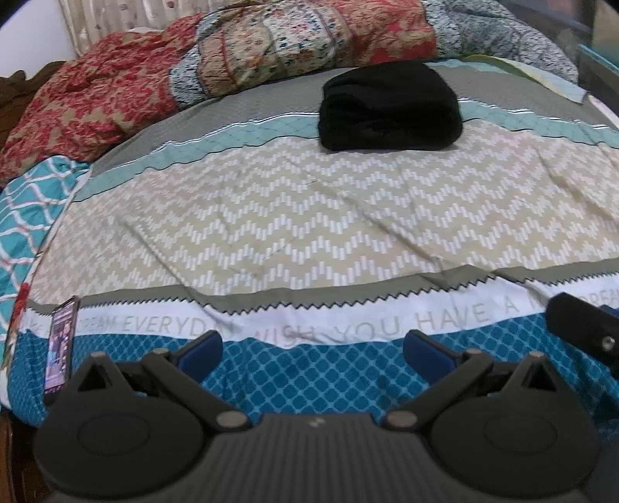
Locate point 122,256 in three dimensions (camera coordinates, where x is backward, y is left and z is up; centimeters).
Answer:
(-31.7, 25.5, 1.2)

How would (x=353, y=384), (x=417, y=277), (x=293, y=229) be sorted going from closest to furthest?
(x=353, y=384) < (x=417, y=277) < (x=293, y=229)

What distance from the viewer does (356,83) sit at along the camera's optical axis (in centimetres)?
37.0

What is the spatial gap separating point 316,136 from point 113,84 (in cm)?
72.3

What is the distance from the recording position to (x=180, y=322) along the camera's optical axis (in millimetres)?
252

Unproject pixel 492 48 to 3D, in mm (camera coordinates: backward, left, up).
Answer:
(-490, -465, 575)

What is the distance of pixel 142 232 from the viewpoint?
32.5 cm

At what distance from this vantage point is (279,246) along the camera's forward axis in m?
0.290

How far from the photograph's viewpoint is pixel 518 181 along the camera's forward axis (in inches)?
10.94

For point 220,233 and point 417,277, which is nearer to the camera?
point 417,277

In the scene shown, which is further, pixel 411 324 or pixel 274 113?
pixel 274 113

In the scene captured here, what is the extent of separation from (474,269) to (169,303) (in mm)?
295

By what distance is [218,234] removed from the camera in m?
0.306

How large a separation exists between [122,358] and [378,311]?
0.831ft

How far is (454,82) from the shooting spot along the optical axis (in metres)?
0.460

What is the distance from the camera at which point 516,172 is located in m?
0.287

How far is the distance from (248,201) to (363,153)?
16.6 cm

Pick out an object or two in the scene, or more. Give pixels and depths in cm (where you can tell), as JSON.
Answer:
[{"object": "black pants", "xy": [389, 106], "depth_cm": 31.8}, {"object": "phone", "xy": [59, 348]}, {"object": "big bed cover", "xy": [309, 224], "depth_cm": 30.5}]
